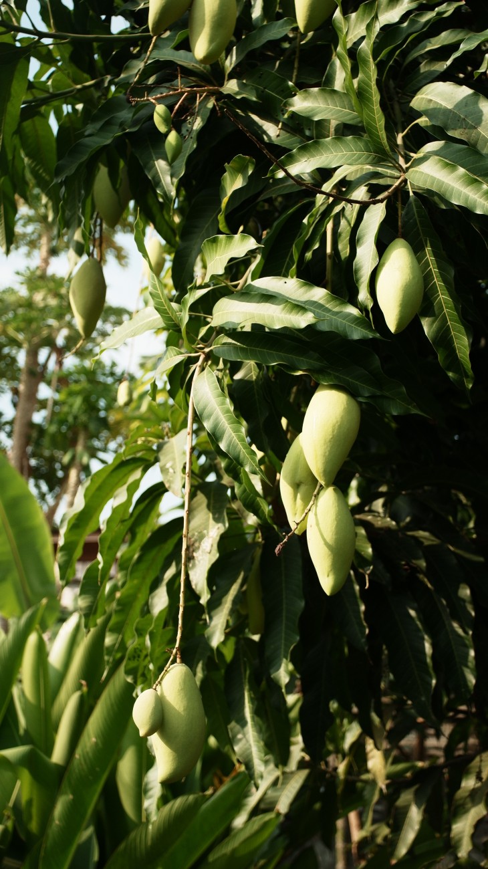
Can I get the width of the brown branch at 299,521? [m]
0.005 m.
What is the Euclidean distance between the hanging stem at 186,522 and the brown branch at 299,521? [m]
0.126 m.
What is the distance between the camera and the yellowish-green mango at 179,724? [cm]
100.9 cm.
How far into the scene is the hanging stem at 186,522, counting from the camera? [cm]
103.3 cm.
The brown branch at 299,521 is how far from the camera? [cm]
110.4 cm.
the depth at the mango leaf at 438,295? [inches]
45.5 in.
